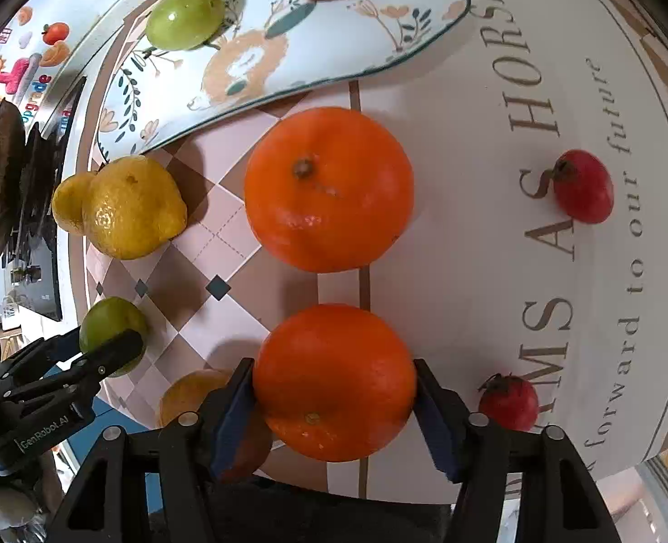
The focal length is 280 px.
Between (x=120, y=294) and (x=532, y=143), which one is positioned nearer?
(x=532, y=143)

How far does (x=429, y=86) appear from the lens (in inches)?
4.31

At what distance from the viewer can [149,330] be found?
177 mm

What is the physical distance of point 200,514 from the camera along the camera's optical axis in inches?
1.39

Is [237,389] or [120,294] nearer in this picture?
[237,389]

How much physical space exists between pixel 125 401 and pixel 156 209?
0.222m

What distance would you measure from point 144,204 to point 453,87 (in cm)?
16.3

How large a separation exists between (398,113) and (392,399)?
0.399 feet

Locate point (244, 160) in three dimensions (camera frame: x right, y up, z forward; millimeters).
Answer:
(-49, 62, 141)

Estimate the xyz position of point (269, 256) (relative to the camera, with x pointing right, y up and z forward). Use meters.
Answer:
(-0.033, 0.008, 0.140)

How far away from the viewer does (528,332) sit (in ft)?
0.341

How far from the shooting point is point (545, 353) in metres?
0.101

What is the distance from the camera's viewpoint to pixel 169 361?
0.172 metres

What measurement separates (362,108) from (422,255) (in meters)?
0.077

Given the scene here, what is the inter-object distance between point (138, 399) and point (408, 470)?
237 mm

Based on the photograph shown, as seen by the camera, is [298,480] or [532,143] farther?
[298,480]

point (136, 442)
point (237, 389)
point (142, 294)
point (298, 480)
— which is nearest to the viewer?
point (136, 442)

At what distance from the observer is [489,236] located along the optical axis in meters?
0.108

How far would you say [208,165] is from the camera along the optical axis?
149mm

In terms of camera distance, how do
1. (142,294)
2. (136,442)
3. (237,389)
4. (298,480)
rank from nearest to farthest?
1. (136,442)
2. (237,389)
3. (298,480)
4. (142,294)

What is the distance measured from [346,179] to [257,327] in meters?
0.098

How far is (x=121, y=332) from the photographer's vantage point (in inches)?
5.42

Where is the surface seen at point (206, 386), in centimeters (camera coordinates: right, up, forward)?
(-5.9, -5.2, 11.2)
